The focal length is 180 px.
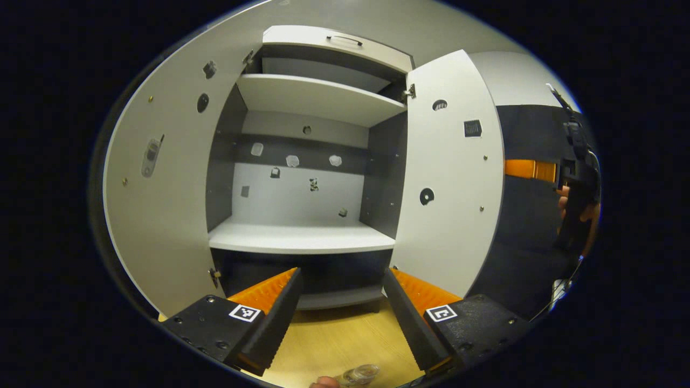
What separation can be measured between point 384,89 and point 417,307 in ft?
2.283

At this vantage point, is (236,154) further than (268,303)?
Yes

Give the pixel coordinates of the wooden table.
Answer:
(345, 334)

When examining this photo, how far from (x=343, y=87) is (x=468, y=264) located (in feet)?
1.691

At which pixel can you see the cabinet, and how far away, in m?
(302, 237), 0.416 m

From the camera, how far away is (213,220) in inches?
13.62

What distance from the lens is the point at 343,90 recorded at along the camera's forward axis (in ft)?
1.202

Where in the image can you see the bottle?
[359,374]

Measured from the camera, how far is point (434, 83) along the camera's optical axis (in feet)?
0.975

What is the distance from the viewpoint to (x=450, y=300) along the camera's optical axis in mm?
77

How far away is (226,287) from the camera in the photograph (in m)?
0.315

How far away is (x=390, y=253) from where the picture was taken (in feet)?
1.431

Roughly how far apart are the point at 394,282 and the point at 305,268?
48.7cm

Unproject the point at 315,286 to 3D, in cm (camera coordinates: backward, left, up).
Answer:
(-42.8, 8.3, -29.4)

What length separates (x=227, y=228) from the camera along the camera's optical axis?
1.247 ft

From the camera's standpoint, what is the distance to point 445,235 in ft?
0.925

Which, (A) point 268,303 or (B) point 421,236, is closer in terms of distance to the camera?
(A) point 268,303

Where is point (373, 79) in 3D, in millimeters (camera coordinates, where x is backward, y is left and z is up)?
(-471, -106, 471)

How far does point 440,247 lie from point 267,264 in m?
0.527

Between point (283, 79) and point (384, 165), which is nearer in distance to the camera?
point (283, 79)
